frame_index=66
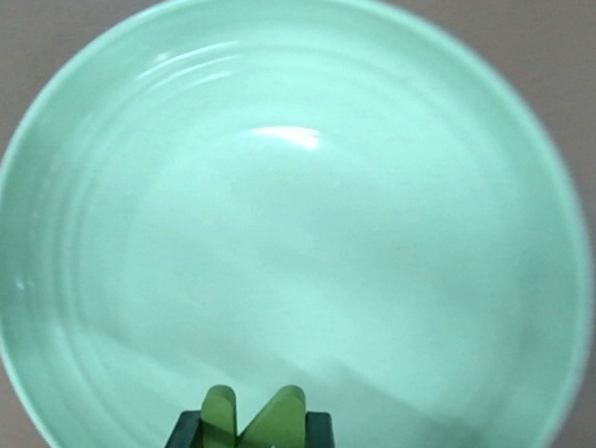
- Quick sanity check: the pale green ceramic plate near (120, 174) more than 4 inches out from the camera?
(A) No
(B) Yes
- B
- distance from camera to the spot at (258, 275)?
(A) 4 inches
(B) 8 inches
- B
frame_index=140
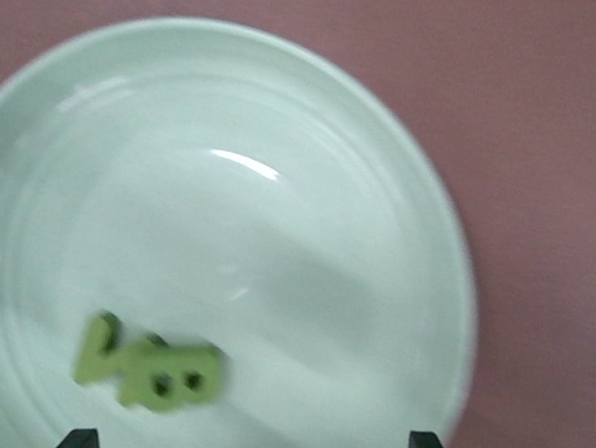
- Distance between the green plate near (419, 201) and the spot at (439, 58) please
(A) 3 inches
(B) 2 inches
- B
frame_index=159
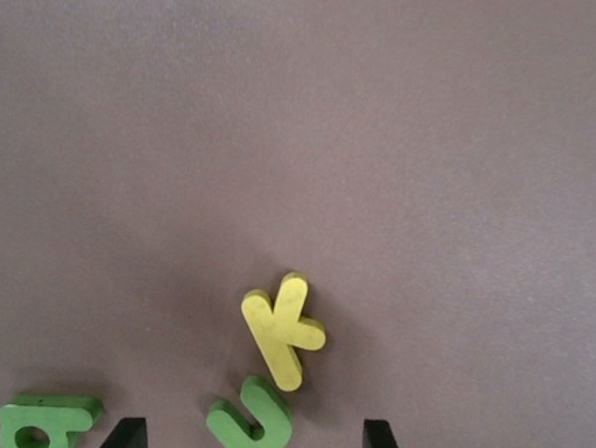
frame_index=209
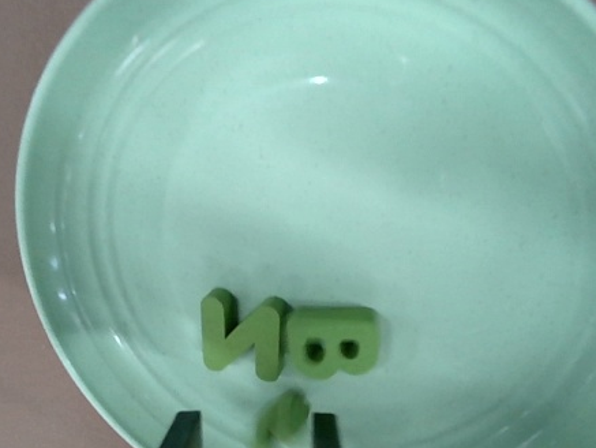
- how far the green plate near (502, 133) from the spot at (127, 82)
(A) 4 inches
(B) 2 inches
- A
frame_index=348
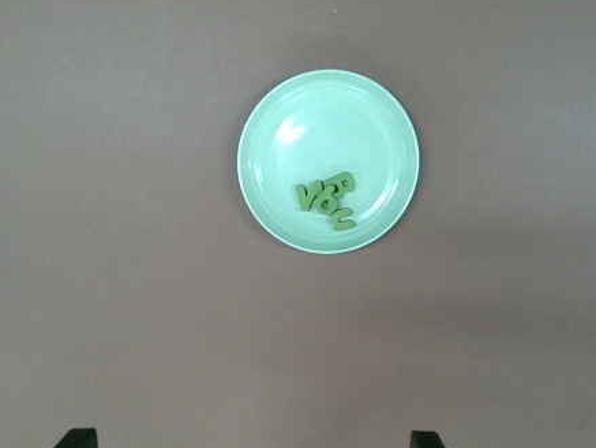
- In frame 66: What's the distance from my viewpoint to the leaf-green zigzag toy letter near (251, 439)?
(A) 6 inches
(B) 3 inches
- A
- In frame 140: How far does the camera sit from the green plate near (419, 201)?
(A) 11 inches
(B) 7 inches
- B
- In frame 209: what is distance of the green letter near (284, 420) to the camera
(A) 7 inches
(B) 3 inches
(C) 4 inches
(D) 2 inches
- A
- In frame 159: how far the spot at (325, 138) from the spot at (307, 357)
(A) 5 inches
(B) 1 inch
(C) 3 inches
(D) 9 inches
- C
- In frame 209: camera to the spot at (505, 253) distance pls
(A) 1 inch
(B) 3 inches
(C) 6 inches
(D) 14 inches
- C
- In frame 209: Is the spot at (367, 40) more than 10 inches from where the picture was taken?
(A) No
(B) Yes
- A
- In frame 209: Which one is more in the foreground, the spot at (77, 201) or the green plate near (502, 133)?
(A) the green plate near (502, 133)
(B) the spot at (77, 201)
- A
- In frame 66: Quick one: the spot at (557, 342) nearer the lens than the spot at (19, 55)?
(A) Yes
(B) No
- A
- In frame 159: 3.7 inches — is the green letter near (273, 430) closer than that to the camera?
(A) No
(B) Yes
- A
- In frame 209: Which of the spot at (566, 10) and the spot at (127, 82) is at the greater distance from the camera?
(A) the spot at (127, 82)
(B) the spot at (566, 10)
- A
